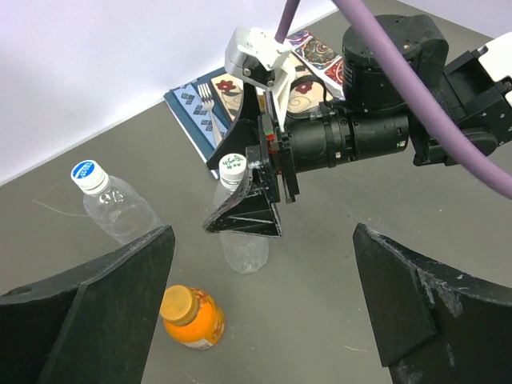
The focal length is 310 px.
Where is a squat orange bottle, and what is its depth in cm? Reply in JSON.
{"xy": [193, 316], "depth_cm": 34.6}
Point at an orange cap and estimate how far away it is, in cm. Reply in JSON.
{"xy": [180, 304], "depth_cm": 33.7}
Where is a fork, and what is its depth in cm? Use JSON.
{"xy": [205, 94], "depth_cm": 70.5}
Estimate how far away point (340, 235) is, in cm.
48.7
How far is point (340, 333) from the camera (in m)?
0.41
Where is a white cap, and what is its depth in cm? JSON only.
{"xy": [90, 176], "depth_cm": 32.9}
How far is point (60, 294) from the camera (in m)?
0.07
